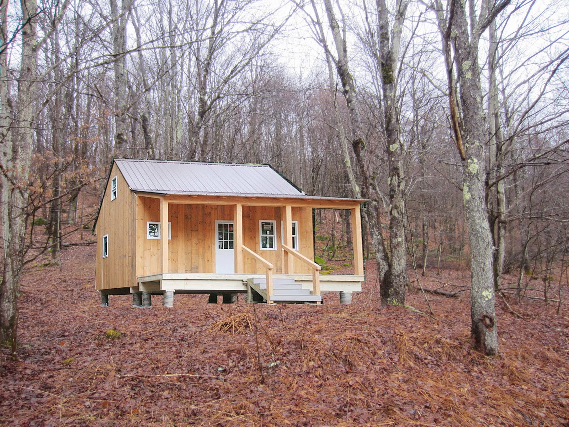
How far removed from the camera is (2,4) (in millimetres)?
6234

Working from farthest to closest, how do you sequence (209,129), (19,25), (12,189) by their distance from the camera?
(209,129) > (12,189) > (19,25)

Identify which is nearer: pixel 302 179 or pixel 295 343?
pixel 295 343

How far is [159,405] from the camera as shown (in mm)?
6352

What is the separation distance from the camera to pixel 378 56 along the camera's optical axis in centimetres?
1295

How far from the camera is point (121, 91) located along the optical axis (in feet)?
68.5

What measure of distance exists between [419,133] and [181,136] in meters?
16.4

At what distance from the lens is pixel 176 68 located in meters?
27.7

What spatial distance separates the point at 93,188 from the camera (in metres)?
31.6

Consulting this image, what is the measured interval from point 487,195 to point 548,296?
395 cm

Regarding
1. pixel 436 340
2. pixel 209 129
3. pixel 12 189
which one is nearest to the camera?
pixel 12 189

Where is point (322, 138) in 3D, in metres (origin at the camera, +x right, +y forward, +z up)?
(2.62, 31.77, 5.15)

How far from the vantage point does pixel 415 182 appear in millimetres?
19594

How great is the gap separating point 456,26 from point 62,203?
25.0 ft

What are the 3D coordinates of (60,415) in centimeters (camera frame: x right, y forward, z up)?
(-284, 591, -256)

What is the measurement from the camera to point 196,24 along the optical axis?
21.4 m

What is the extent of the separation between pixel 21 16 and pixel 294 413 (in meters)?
7.44

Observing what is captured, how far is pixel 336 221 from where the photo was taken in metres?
35.1

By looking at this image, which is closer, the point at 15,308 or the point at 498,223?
the point at 15,308

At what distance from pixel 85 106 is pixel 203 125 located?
305 inches

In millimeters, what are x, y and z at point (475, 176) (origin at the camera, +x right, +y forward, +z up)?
(3346, 8141, 645)

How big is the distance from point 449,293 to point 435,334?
7.35 meters

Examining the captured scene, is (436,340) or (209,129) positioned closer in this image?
(436,340)
